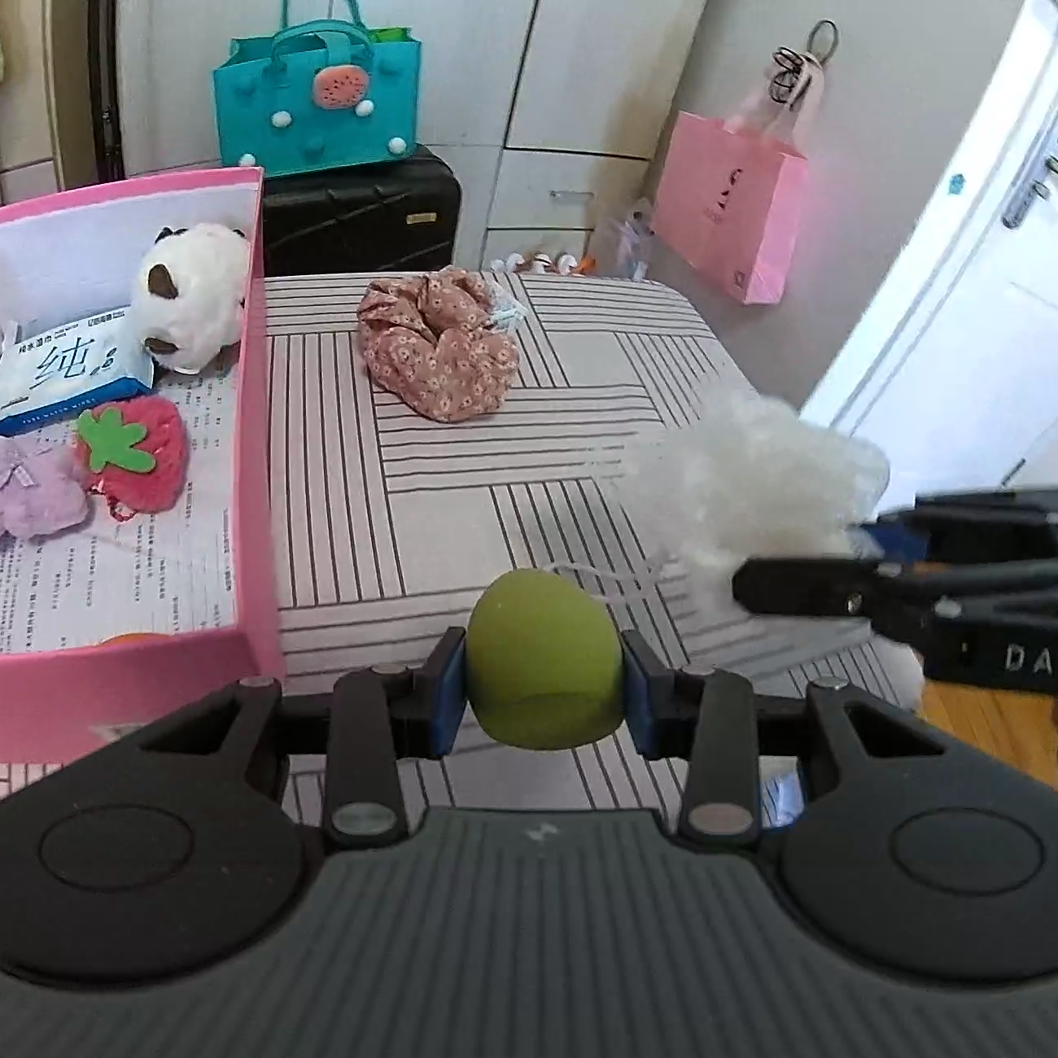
### Before the grasp: does the olive-green egg-shaped sponge fit within a 50 mm grip aperture?
yes

### Which object, the teal handbag or the lilac plush toy, has more distance to the camera?
teal handbag

### Which is the far one, the olive-green egg-shaped sponge or the pink box at pixel (53,259)?
pink box

### Kindly provide the distance between the teal handbag at pixel (324,93) and the pink box at pixel (53,259). I need it in millimetres. Just the number.
556

